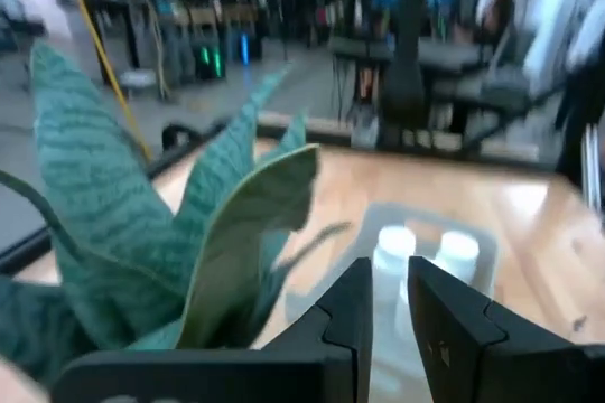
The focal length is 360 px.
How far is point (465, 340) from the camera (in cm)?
6.5
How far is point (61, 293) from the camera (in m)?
0.144
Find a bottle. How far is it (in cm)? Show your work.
Pixel: (393, 251)
Opposite edges: (378, 301), (402, 226)
Span in the image = sqrt((402 - 378)**2 + (301 - 226)**2) = 79 px
Actual span ~ 7.1 cm
Distance from the camera = focal length * actual span / span in the image = 360 * 7.1 / 79 = 32.4 cm
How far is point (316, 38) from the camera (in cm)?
392.2
